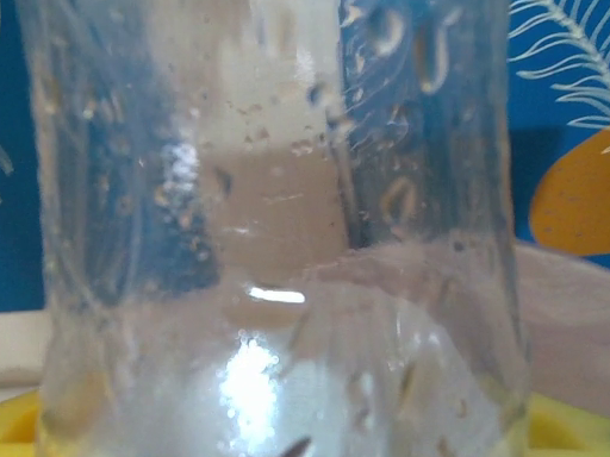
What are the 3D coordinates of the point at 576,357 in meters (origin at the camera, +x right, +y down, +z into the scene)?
(0.152, 0.072, 0.270)

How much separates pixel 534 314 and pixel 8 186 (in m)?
0.380

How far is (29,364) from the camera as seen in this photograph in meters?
0.543

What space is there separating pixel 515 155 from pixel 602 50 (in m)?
0.084

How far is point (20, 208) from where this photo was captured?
370mm

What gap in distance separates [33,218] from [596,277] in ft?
1.310

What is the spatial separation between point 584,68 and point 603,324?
16.0 centimetres

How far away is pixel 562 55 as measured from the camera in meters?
0.291

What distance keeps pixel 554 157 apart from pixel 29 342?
1.791 feet

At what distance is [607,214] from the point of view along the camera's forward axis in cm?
39.1

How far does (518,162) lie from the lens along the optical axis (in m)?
0.351

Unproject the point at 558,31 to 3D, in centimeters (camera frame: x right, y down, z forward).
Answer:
(15.1, -11.8, 28.1)

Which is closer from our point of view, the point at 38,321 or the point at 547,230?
the point at 547,230

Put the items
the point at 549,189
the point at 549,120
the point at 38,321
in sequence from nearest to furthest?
the point at 549,120 < the point at 549,189 < the point at 38,321

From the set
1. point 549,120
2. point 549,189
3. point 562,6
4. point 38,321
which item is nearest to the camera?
point 562,6

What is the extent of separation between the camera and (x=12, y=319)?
1.572ft

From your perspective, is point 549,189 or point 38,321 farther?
point 38,321

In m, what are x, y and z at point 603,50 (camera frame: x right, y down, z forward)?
(0.183, -0.110, 0.290)

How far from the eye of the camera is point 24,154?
33.2 centimetres

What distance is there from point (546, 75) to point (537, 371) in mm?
186

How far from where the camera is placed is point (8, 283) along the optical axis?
43.7 cm

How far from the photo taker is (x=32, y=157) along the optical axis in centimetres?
33.4
